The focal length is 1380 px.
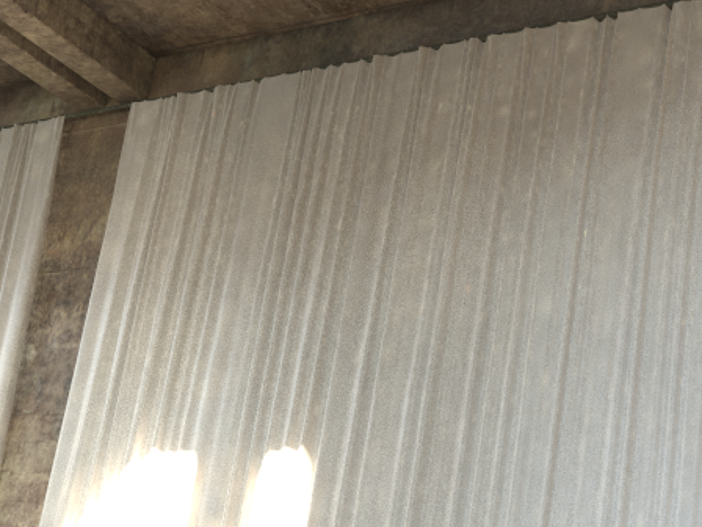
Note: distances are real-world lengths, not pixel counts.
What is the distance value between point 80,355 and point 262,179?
9.35ft

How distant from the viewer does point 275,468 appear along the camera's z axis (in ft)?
44.2

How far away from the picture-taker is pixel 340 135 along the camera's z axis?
578 inches

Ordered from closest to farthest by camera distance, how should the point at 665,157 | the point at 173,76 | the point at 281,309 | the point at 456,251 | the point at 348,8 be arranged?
1. the point at 665,157
2. the point at 456,251
3. the point at 281,309
4. the point at 348,8
5. the point at 173,76

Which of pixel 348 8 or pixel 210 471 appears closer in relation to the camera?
pixel 210 471

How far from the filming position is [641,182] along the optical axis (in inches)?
484

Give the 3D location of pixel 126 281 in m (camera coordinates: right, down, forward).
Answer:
(-2.48, 0.23, 15.76)

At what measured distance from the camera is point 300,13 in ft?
51.4

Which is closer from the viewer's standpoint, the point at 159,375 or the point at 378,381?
the point at 378,381

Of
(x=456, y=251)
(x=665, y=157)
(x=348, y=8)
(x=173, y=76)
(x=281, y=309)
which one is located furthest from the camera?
(x=173, y=76)

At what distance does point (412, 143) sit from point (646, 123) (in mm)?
2557

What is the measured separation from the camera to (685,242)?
38.7 ft

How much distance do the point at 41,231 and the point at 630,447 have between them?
8368 millimetres

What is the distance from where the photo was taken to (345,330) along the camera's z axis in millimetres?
13601

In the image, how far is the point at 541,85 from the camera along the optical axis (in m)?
13.4

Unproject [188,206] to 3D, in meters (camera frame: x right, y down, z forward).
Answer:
(-1.75, -0.59, 15.56)

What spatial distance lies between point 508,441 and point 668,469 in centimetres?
160

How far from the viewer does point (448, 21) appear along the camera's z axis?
48.2ft

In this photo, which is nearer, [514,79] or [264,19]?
[514,79]

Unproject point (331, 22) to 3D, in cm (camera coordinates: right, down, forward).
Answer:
(-19, -258, 1569)

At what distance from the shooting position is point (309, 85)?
50.1 feet

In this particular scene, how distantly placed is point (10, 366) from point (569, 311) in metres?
7.17

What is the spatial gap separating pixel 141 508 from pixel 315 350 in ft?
8.08
